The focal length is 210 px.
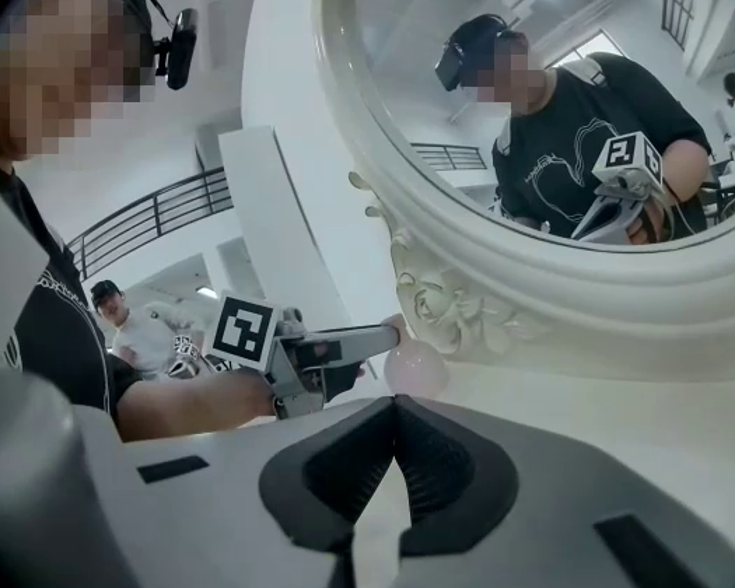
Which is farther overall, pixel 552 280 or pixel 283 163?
pixel 283 163

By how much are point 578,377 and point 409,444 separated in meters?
0.168

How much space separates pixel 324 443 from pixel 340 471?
1.5 cm

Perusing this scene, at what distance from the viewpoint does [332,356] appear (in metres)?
0.212

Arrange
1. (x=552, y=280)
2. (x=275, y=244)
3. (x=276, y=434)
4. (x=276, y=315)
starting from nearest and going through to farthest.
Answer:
(x=276, y=434) → (x=552, y=280) → (x=276, y=315) → (x=275, y=244)

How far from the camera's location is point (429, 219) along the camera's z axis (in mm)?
201

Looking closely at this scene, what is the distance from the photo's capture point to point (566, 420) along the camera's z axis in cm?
11.1

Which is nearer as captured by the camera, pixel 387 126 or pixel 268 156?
pixel 387 126

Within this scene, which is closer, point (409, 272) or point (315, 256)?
point (409, 272)

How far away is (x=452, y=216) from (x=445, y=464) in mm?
192

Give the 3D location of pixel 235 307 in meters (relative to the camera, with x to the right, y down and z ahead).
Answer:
(-0.127, 0.013, 0.191)

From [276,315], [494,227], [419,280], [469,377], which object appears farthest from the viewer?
[419,280]

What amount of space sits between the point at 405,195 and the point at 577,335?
213 millimetres

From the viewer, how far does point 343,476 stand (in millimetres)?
66

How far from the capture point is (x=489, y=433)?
2.40 inches

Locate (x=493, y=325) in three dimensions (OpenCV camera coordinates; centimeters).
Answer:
(13.1, 3.4, 19.6)

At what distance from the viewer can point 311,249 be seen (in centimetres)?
80.6

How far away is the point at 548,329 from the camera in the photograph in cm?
14.1

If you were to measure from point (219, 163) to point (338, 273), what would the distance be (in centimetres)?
377.9

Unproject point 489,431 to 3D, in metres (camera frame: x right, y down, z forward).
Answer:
(0.044, 0.051, 0.062)

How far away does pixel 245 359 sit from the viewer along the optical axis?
0.598 feet

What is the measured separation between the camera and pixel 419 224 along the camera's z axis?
219mm

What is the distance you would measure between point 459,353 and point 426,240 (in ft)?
0.487
